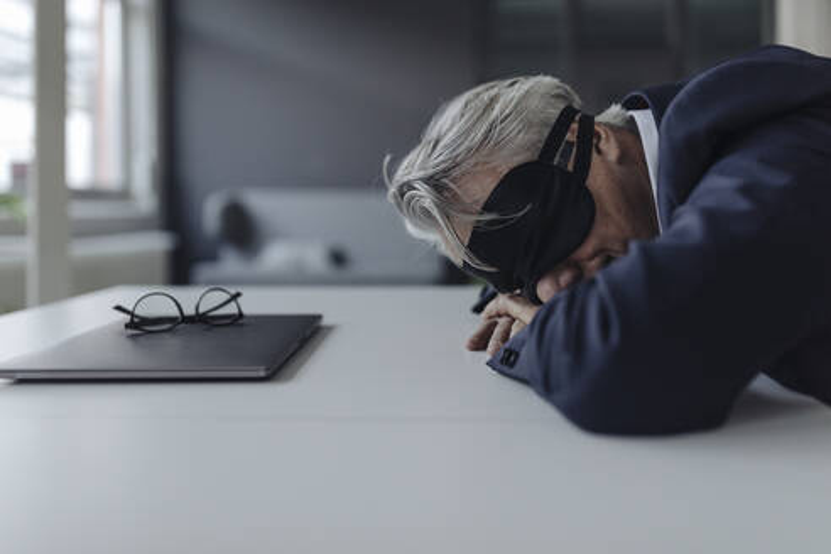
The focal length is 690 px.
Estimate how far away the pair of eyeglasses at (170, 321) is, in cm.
105.6
